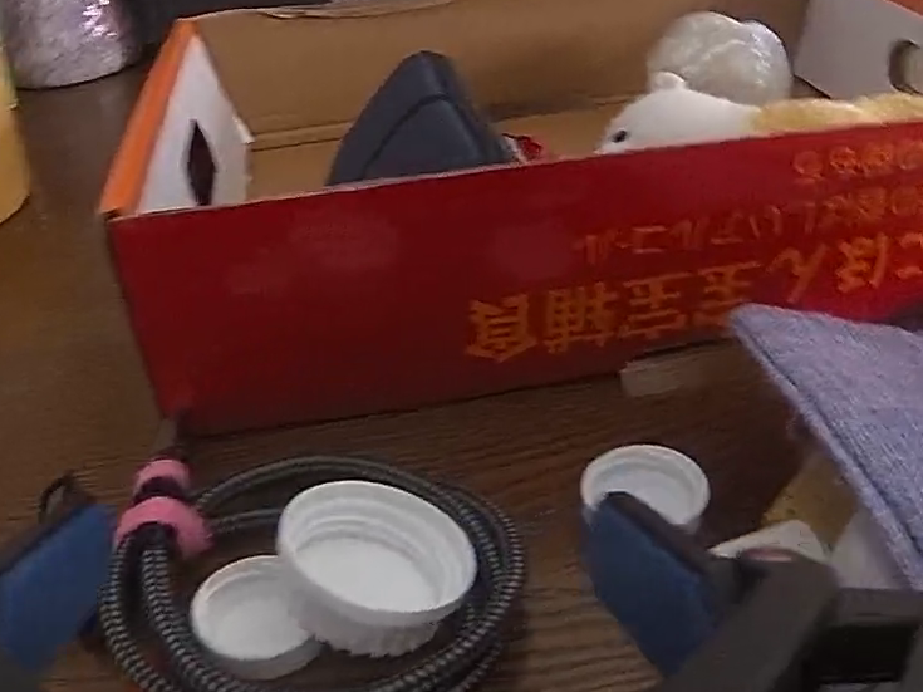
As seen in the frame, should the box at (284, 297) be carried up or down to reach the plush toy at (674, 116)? Up
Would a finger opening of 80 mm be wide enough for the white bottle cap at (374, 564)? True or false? True
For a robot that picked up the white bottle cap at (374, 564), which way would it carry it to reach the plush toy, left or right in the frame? Right
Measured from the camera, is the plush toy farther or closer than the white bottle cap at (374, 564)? Farther
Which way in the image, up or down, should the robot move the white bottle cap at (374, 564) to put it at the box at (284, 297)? Up
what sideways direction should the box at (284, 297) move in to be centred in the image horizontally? Right
